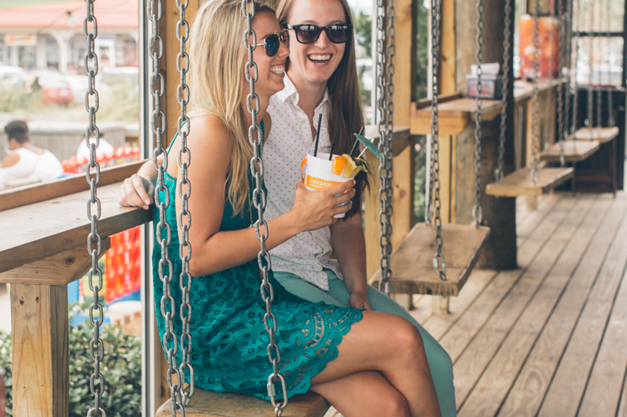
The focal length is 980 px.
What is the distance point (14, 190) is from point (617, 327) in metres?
3.28

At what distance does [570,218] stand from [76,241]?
20.3 feet

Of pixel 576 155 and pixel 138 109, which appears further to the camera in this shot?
pixel 576 155

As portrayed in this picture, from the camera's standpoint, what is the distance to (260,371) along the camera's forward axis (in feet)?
6.24

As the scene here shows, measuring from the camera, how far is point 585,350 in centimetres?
426

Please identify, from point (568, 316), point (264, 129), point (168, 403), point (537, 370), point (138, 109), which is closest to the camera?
point (168, 403)

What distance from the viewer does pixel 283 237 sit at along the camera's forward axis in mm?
1895

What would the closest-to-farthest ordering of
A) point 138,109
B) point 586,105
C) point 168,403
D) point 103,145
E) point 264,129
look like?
point 168,403 → point 264,129 → point 138,109 → point 103,145 → point 586,105

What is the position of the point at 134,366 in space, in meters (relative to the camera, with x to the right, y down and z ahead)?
(-0.65, 0.58, 3.53)

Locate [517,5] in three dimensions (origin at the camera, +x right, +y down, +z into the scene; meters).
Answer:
(1.78, -1.77, 8.61)

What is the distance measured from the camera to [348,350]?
192 cm

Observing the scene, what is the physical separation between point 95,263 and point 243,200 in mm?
454

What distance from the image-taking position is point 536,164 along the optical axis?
4851 millimetres

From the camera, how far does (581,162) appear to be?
8.57m

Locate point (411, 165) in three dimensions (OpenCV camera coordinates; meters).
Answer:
(0.49, -0.21, 4.91)

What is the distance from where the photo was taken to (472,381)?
3.86 meters

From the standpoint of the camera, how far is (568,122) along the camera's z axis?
8.87 m

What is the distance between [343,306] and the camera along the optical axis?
2.11 meters

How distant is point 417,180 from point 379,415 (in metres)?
5.71

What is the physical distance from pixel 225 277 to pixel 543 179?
9.72ft

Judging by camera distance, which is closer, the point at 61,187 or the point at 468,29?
the point at 61,187

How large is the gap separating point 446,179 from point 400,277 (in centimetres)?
289

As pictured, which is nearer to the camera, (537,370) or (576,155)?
(537,370)
